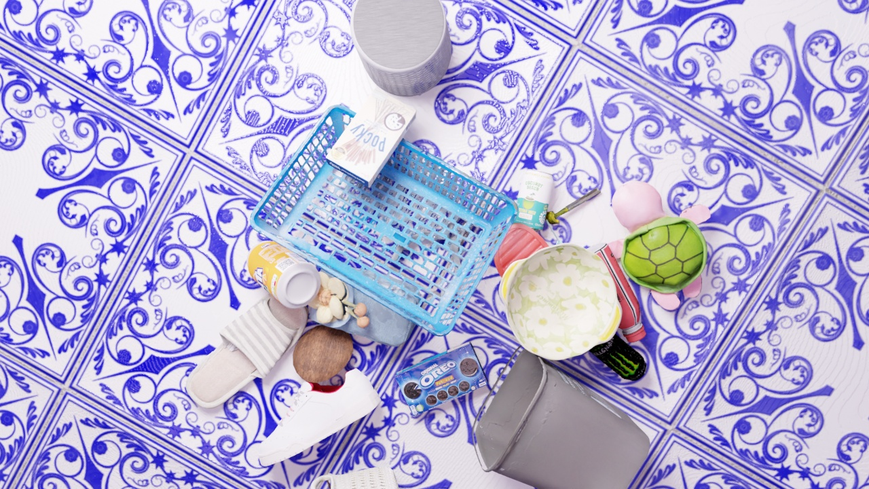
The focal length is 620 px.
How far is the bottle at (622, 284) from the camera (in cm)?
108.0
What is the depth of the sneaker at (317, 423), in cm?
110.6
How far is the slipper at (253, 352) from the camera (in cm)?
111.6
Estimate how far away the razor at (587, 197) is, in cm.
108.6
